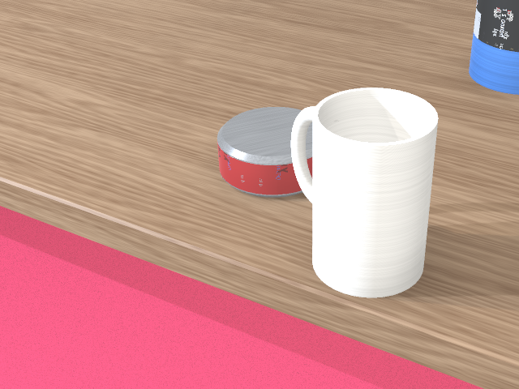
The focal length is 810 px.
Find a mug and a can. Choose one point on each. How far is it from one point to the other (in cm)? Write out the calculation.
Mug: at (368, 187), depth ~ 45.3 cm
Can: at (261, 151), depth ~ 58.0 cm
Gap across the image ~ 6.5 cm
Depth gap = 58.0 - 45.3 = 12.7 cm
Distance = sqrt(gap across the image**2 + depth gap**2) = sqrt(6.5**2 + 12.7**2) = 14.3 cm
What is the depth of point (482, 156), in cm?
63.2
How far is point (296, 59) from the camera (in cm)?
79.9
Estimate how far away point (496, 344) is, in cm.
45.9
